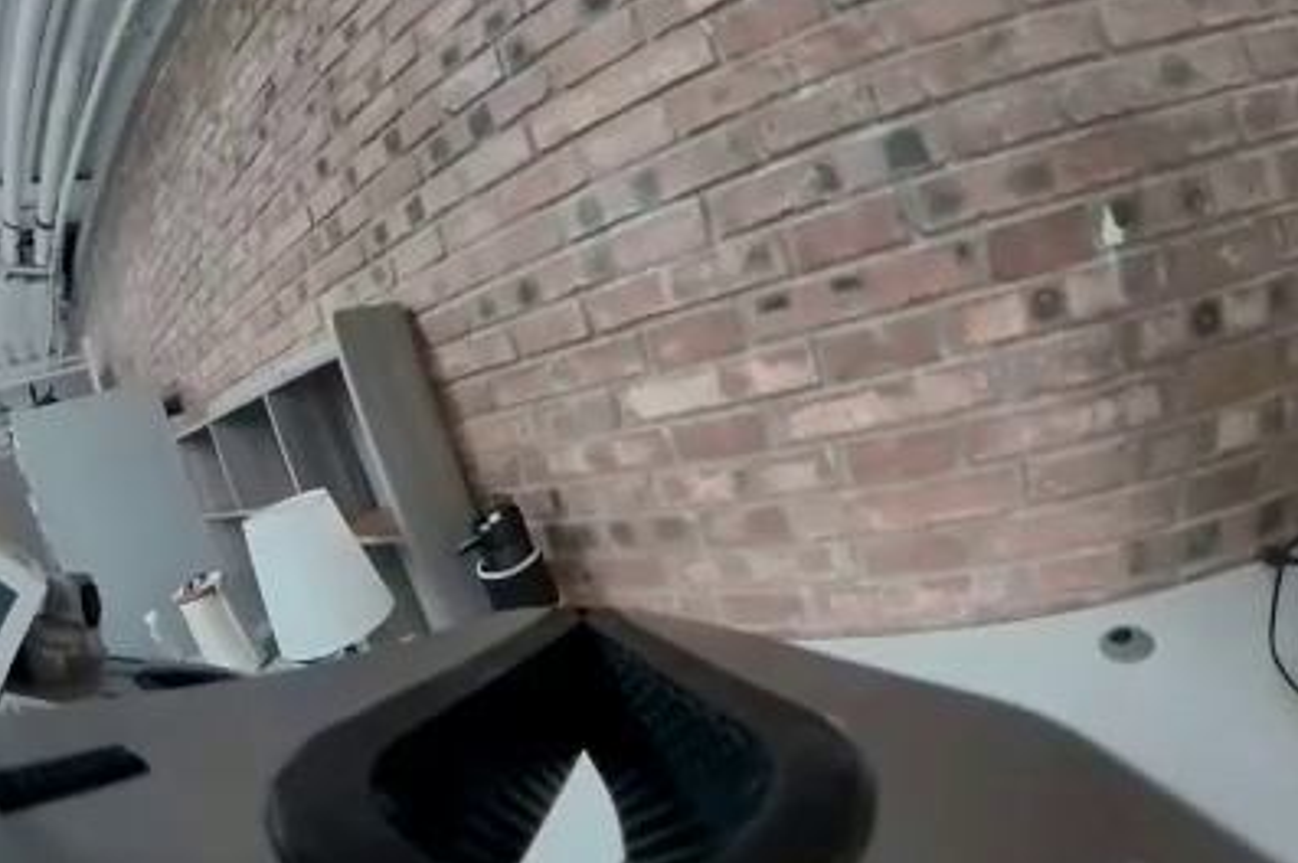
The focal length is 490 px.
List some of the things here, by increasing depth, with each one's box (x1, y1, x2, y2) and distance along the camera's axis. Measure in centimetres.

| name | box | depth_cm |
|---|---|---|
| white lampshade | [245, 490, 396, 664] | 50.6 |
| grey shelf unit | [177, 304, 487, 654] | 83.2 |

